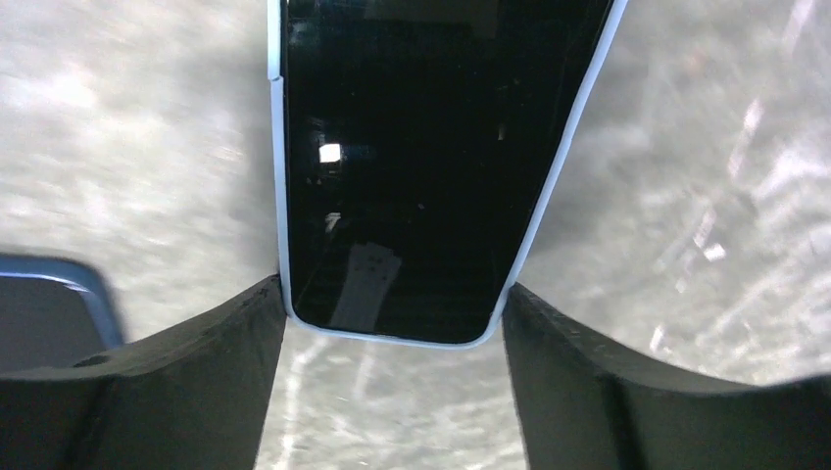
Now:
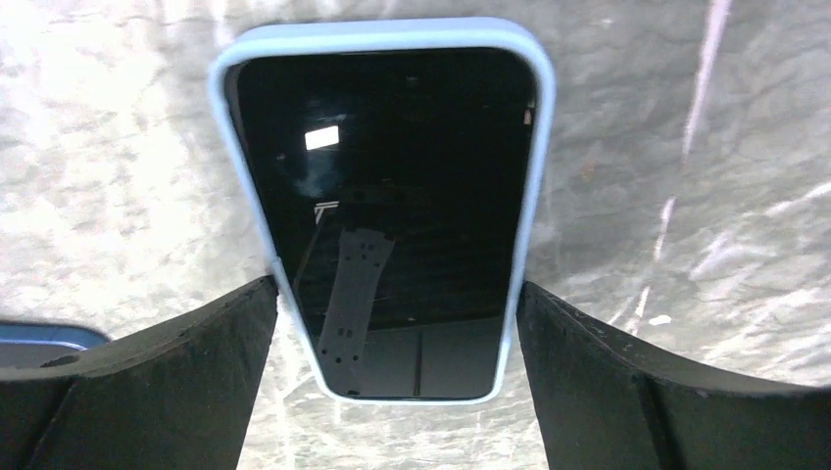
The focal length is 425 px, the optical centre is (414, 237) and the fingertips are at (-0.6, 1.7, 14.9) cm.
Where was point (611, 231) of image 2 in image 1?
[698, 140]
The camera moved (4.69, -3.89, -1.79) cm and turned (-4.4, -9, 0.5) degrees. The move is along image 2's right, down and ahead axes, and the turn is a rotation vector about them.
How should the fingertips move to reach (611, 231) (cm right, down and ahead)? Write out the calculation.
Same point in image 1: (698, 140)
Lens distortion: small
With the camera's turn undone = (698, 140) rotated by (4.4, 9, -0.5) degrees = (814, 86)
Shift in x = 814 - 611 = 203 px
Pixels from centre = 814 - 414 = 400 px
Depth = (focal length * move right - pixels from centre * move ahead) / shift = (425 * 4.69 - 400 * (-1.79)) / 203 = (1993.25 - (-716)) / 203 = 2709.25 / 203 = 13.3 cm
Right of the camera = (x - centre x) * depth / focal length = (611 - 414) * 13.3 / 425 = 6.2 cm
Down from the camera = (y - centre y) * depth / focal length = (231 - 237) * 13.3 / 425 = -0.2 cm
Offset = (right, down, depth) - fingertips = (6.2, -0.2, 13.3) - (-0.6, 1.7, 14.9) = (6.8, -1.9, -1.6) cm
Would closing now pinch that exact spot? no
